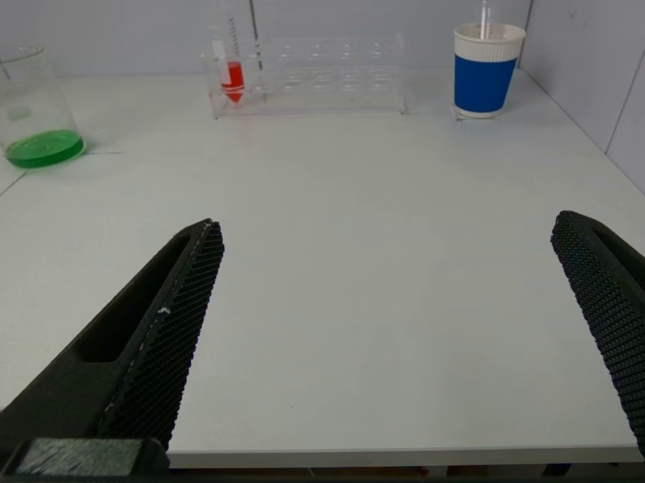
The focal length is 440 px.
* **pixel (101, 270) distance from lens (millimetres):** 333
* **distance from pixel (138, 235) to pixel (201, 150) (millimetres):** 150
* **camera depth of pixel (201, 150) (millimetres):** 482
* **pixel (584, 177) distance from lens (millimetres):** 395
